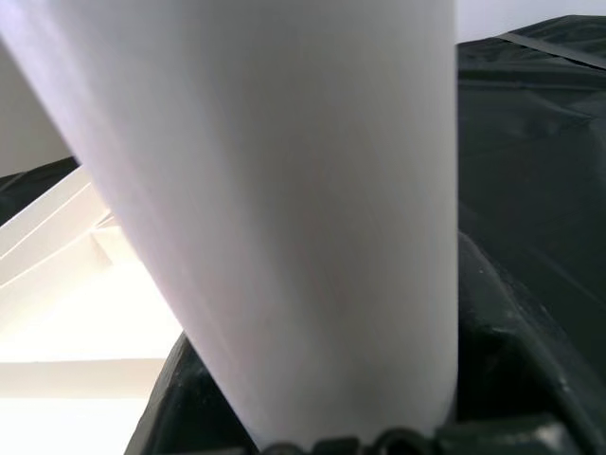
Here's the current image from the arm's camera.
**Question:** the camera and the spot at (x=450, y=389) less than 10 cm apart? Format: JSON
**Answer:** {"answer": true}

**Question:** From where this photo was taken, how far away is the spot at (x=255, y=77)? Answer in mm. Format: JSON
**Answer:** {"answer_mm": 44}

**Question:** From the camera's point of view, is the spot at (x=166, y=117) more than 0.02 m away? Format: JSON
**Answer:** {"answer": true}

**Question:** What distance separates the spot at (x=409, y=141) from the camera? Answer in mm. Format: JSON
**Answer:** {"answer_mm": 52}

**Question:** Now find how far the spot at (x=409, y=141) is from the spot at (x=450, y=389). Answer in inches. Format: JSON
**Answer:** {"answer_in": 1.6}

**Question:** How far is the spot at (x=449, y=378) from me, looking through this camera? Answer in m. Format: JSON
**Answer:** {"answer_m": 0.063}

